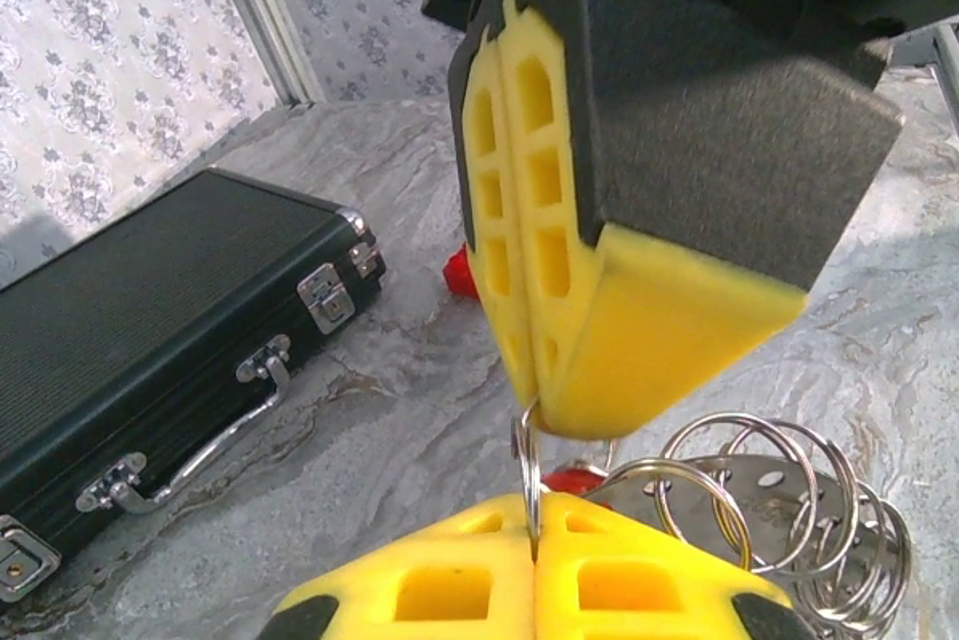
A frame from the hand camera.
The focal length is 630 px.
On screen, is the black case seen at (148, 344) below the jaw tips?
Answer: No.
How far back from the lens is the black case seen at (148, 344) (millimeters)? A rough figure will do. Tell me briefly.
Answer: 333 mm from the camera.
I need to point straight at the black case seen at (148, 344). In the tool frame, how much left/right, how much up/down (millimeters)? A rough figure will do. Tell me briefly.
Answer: Move 203 mm to the left and 97 mm down.
